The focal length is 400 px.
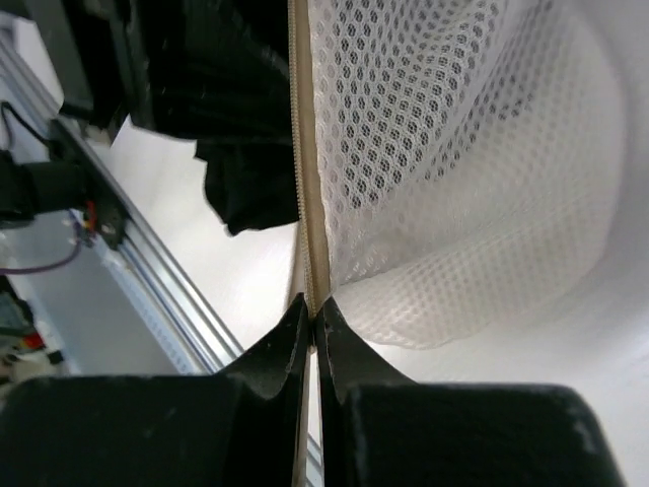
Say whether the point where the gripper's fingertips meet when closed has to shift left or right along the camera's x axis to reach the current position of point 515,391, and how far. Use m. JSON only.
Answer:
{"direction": "right", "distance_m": 0.020}

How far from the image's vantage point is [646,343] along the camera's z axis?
6.87 inches

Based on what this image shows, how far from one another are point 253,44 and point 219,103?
0.098 ft

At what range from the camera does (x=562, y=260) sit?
18.3 cm

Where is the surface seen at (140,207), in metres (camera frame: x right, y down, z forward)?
(-0.205, -0.044, 0.441)

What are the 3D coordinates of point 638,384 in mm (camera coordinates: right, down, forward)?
(144, 63, 180)

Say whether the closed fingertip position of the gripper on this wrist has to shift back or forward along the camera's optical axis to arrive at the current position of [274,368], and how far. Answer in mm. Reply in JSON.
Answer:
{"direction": "back", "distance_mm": 70}

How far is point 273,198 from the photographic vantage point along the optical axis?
0.212 m

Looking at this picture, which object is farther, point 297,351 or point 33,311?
point 33,311

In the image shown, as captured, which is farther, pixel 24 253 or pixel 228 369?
pixel 24 253

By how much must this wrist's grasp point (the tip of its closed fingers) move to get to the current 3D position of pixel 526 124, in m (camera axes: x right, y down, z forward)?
(0.090, -0.073, 0.019)

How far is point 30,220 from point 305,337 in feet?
1.582

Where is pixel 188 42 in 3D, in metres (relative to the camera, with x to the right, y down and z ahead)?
(-0.047, -0.071, 0.136)

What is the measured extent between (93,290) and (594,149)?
636 mm

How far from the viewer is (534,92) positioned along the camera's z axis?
6.53 inches

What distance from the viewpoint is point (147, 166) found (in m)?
0.409

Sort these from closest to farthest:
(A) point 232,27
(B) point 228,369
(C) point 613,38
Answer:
(B) point 228,369
(A) point 232,27
(C) point 613,38

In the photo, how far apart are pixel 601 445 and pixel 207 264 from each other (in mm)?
377

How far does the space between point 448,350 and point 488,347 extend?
24mm

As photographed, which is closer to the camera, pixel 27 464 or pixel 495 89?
pixel 27 464

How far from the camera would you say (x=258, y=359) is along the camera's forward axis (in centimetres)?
8.4

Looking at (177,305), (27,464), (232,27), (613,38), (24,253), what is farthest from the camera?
(24,253)

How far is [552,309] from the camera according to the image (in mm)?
196

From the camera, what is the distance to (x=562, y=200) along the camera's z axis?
0.572 ft

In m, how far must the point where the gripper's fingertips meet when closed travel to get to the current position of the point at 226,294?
0.246

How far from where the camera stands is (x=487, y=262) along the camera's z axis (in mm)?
194

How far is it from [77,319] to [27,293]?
285mm
